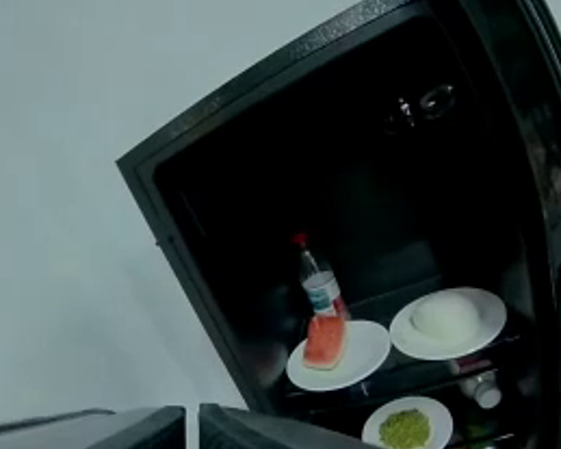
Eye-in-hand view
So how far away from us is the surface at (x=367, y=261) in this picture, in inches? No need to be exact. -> 25 in
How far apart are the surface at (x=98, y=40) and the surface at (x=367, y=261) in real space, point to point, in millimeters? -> 750 mm
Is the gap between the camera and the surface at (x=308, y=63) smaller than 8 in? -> no
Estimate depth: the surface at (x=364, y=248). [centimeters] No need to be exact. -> 62 cm
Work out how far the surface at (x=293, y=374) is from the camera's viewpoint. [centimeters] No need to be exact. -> 45 cm
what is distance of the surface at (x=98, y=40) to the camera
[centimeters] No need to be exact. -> 62 cm
